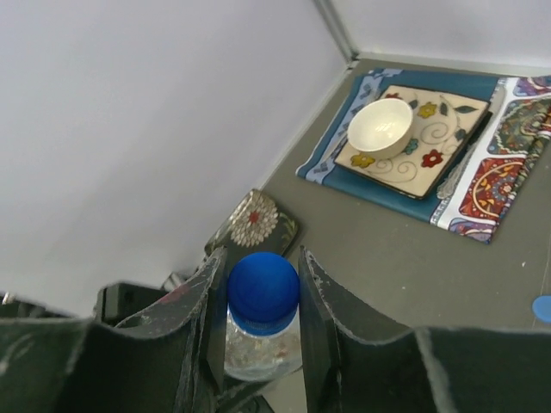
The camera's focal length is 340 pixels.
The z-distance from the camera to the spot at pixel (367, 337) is 3.3 cm.
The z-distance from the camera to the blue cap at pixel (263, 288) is 9.8 cm.
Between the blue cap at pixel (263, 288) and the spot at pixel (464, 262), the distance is 48.4 cm.
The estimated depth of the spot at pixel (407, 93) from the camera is 67.5 cm.
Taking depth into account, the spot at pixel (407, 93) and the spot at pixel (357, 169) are 19.0 cm apart.
